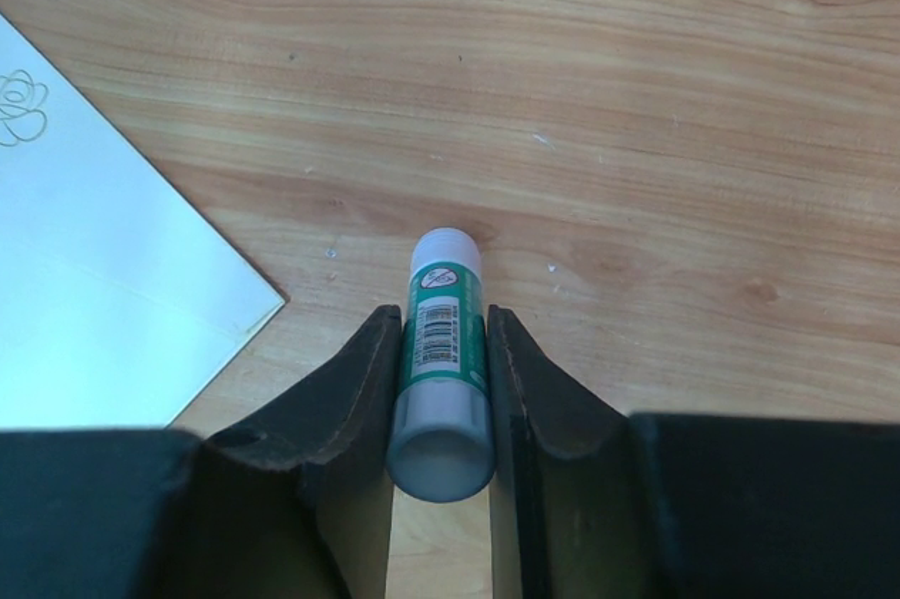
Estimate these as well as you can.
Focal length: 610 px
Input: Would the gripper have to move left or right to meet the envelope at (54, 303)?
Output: left
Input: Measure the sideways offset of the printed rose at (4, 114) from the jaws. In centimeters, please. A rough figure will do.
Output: left by 14
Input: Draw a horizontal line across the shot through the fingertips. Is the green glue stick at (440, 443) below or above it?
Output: Below
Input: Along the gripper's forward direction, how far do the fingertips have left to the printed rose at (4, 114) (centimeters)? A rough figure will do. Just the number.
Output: 8
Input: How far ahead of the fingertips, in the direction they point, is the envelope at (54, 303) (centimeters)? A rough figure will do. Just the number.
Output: 3
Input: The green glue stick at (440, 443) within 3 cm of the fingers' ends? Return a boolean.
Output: False
